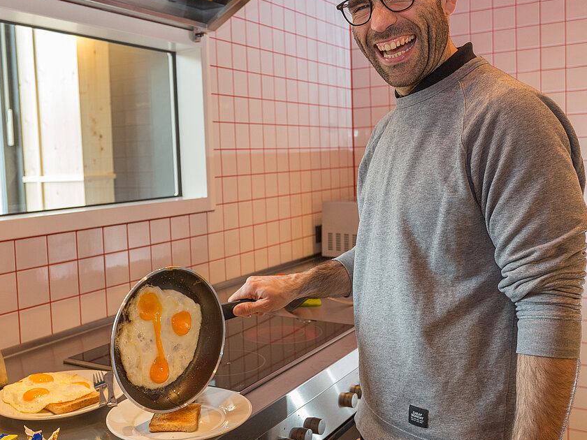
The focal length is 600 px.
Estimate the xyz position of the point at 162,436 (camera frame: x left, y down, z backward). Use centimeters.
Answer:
(23, 37, -103)

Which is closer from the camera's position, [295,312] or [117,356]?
[117,356]

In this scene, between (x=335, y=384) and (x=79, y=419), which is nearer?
(x=79, y=419)

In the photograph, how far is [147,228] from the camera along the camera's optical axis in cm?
184

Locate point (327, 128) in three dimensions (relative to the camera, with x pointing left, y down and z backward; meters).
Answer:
(-0.16, -0.45, -2.90)

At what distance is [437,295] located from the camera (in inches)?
38.4

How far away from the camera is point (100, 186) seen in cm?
198

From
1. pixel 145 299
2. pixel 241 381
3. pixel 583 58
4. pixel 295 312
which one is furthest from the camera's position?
pixel 583 58

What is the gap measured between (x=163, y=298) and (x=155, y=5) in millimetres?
942

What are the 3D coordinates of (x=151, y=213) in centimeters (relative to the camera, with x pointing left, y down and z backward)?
(44, -2, -183)

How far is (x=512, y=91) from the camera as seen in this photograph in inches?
35.2

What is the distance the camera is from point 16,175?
2.11 m

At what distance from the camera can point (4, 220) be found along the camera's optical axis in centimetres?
140

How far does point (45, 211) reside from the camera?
1600 millimetres

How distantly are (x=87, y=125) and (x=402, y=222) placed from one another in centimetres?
143

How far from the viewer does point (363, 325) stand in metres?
1.11

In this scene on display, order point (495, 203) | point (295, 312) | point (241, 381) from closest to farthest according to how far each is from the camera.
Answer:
point (495, 203) < point (241, 381) < point (295, 312)

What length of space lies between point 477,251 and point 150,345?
1.97ft

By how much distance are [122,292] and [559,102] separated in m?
2.02

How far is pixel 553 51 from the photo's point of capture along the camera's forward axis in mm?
2657

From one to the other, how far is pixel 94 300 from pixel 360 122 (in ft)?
6.14

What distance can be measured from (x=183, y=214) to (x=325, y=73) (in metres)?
1.26

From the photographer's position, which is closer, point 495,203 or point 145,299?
point 495,203
